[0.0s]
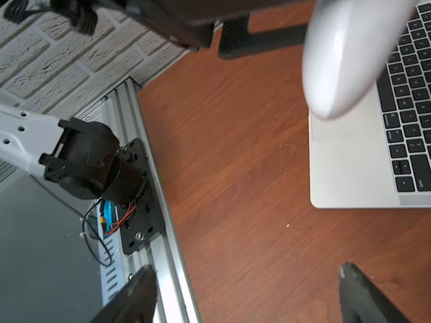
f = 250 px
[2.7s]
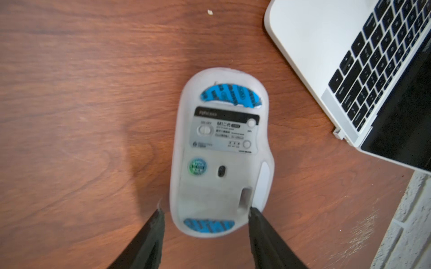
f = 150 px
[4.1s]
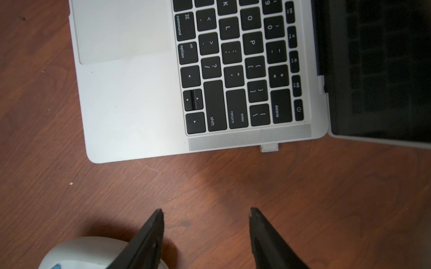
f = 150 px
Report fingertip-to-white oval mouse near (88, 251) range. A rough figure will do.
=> The Euclidean distance from the gripper fingertips to the white oval mouse near (88, 251) is 11 cm.
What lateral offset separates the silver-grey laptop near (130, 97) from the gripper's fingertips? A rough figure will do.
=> The lateral shift required before the jaws line up with the silver-grey laptop near (130, 97) is 7 cm left.
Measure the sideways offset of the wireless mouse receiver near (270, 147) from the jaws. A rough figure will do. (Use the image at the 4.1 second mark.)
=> The arm's lateral step to align the jaws with the wireless mouse receiver near (270, 147) is 5 cm right.
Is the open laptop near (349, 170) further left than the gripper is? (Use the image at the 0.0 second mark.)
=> No.
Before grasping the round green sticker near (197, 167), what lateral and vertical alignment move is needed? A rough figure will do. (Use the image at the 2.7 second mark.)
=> Lining the jaws up with the round green sticker near (197, 167) requires a translation of 1 cm left and 3 cm up.
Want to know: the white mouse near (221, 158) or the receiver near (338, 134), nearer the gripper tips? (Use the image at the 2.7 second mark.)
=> Given the white mouse near (221, 158) and the receiver near (338, 134), the closer one to the gripper is the white mouse.
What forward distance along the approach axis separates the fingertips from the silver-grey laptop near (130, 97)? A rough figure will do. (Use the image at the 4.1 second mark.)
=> Counting only the direction the gripper points, the silver-grey laptop near (130, 97) is ahead of the jaw tips by 8 cm.
